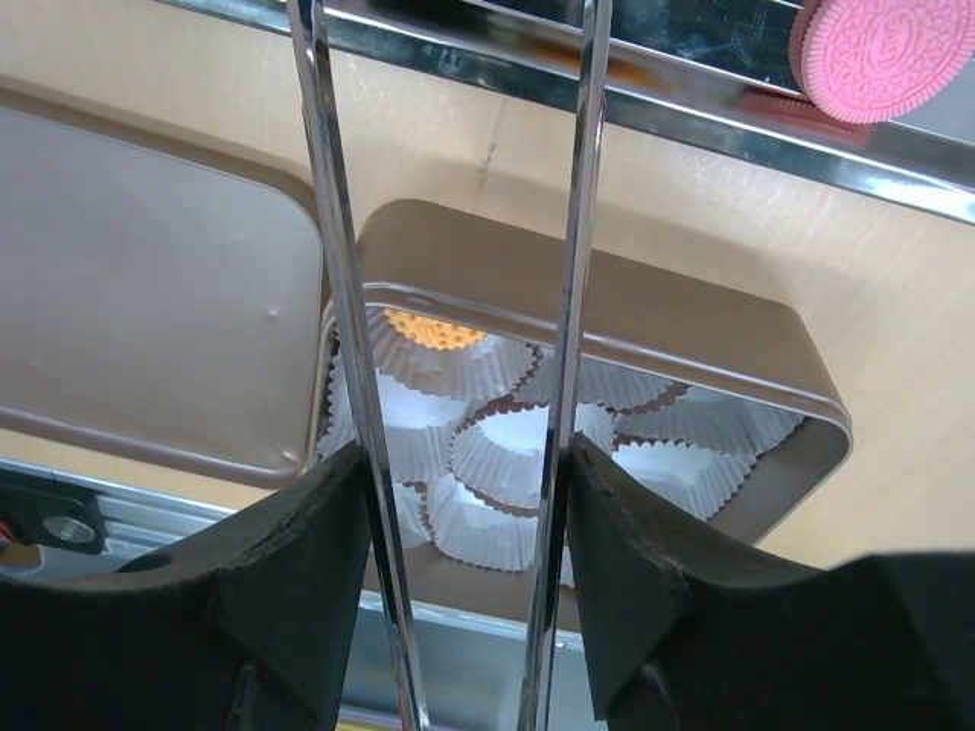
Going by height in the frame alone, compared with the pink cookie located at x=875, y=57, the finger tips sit lower.
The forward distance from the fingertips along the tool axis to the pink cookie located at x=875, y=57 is 0.092 m.
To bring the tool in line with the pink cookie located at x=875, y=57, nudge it right.
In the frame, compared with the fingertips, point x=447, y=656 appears lower.
